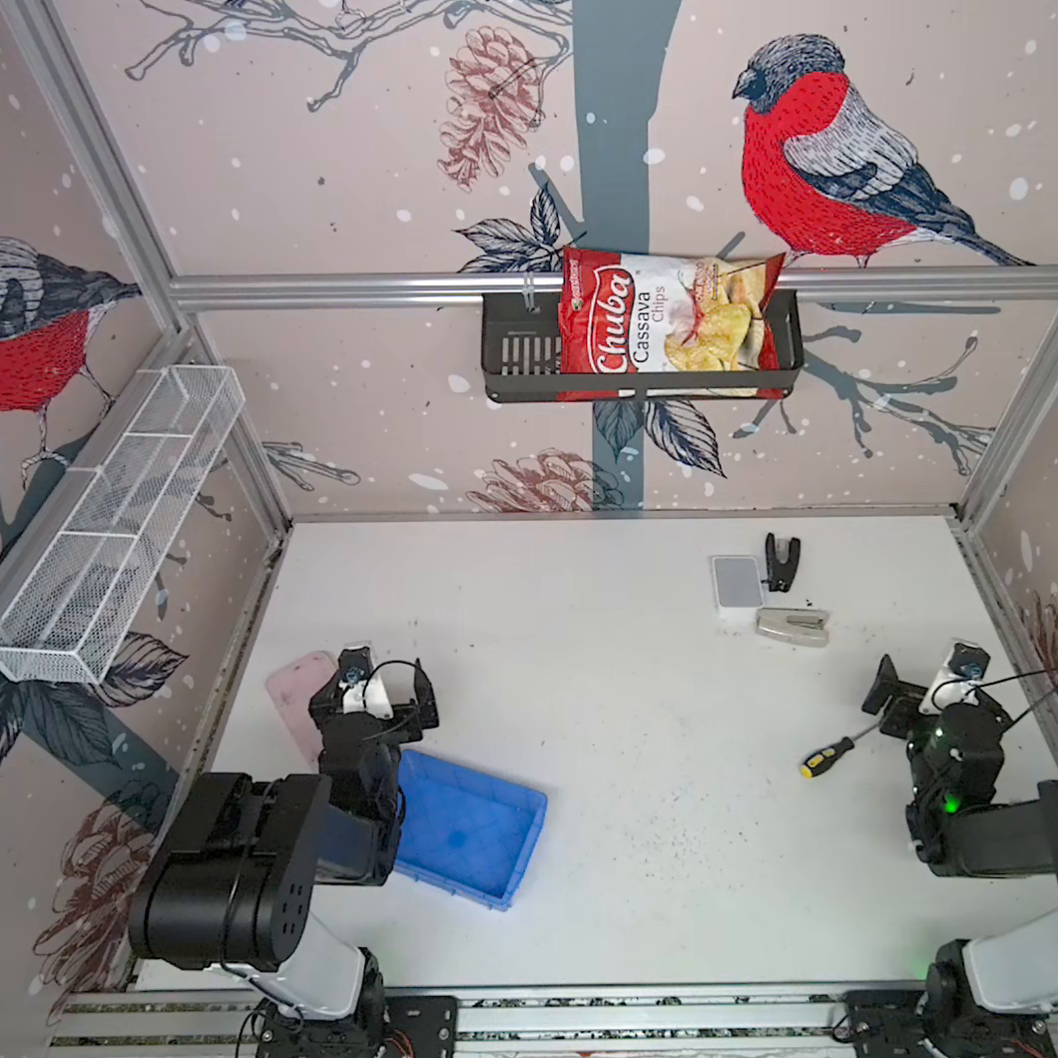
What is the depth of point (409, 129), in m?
0.83
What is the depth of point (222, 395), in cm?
89.1
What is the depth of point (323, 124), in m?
0.82
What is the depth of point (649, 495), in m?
1.26
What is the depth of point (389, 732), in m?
0.82
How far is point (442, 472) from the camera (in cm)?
121.2
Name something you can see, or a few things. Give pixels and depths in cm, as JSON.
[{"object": "white wire mesh basket", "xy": [119, 510], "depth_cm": 80.8}, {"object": "red cassava chips bag", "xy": [623, 311], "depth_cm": 89.2}, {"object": "beige stapler", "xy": [802, 626], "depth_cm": 106.2}, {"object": "black stapler", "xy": [780, 572], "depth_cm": 113.4}]
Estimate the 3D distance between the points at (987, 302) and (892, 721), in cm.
59.0
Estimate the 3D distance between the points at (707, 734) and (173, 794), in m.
0.72
